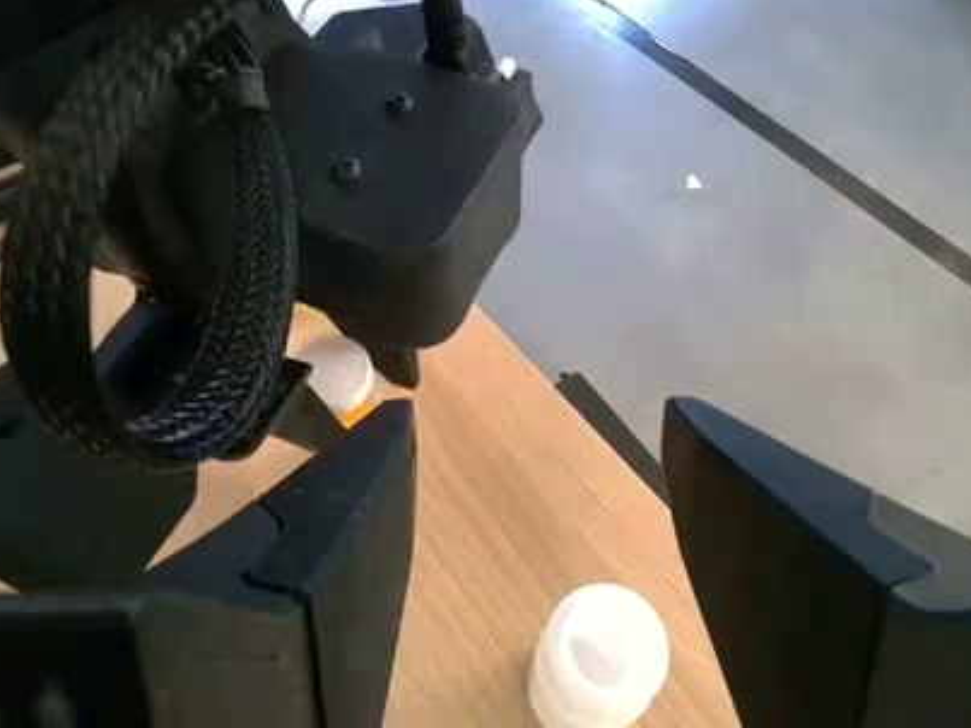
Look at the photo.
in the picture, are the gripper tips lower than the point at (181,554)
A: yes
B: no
B
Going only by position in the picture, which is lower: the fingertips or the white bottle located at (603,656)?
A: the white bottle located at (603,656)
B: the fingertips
A
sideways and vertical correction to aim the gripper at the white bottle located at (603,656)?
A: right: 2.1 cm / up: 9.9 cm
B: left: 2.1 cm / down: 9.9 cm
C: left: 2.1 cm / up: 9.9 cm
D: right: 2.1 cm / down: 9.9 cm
D
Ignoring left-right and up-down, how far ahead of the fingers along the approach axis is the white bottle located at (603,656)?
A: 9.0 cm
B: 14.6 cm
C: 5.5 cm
C
